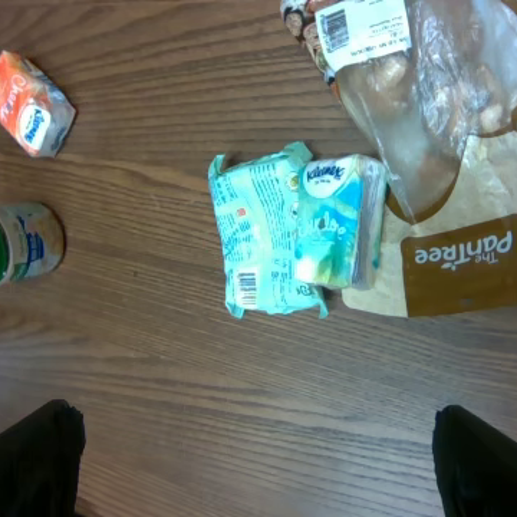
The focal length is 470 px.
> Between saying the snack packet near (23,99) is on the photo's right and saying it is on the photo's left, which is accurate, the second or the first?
the second
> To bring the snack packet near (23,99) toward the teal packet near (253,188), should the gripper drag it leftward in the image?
no
